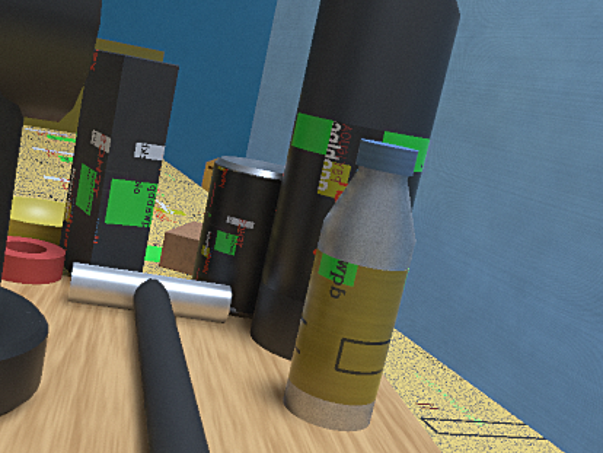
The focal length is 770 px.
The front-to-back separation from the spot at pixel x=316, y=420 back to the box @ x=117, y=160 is 11.9 centimetres.
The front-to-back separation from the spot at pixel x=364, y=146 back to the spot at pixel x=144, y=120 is 13.0 centimetres.
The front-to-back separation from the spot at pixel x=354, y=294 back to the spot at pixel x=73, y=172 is 19.2 centimetres.
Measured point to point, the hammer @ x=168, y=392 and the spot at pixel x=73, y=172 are 29.5 centimetres apart.
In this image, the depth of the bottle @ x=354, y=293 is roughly 39.6 centimetres.
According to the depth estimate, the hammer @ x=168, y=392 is 34.5 centimetres from the camera.
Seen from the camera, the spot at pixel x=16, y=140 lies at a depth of 33.9 centimetres.
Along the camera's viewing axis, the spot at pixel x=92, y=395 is 38.0 centimetres out.
